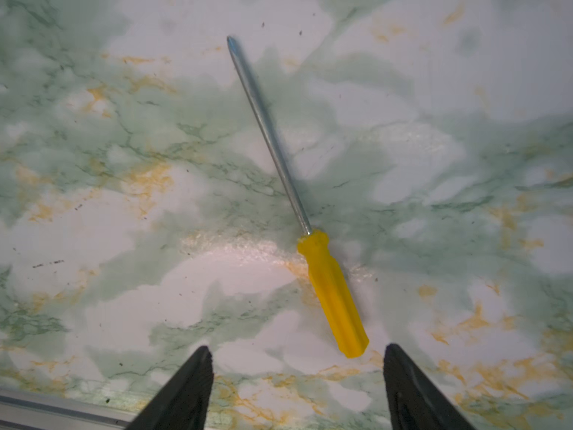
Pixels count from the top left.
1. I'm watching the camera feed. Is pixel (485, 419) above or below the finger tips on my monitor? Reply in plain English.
Pixel (485, 419) appears below the finger tips in the image.
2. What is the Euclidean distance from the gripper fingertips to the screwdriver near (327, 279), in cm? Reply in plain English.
Distance from the claw tips to the screwdriver near (327, 279) is estimated at 4.6 cm.
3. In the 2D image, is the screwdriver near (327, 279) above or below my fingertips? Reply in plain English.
In the 2D image, the screwdriver near (327, 279) is above the fingertips.
